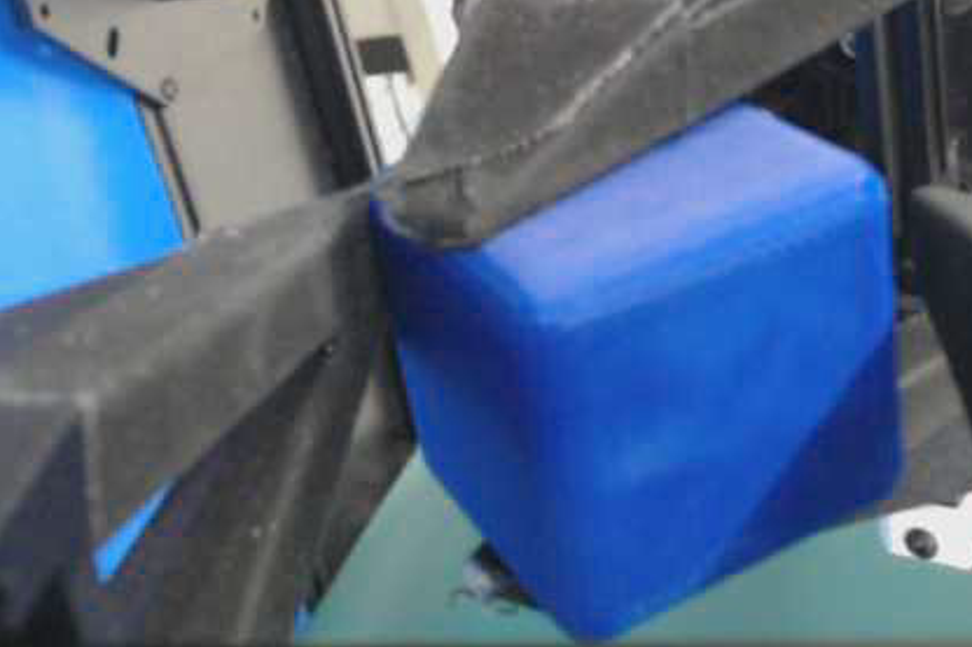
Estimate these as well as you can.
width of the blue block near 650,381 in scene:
0.048 m
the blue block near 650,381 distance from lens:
0.130 m
